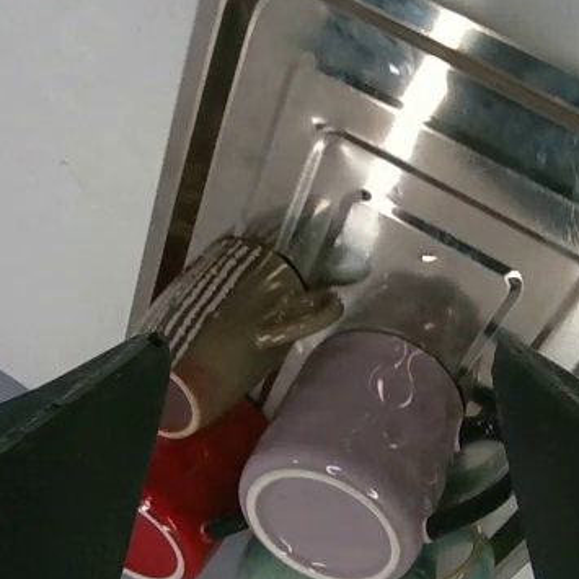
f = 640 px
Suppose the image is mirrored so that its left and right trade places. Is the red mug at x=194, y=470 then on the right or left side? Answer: right
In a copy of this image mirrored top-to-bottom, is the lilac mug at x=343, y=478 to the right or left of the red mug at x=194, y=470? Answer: right
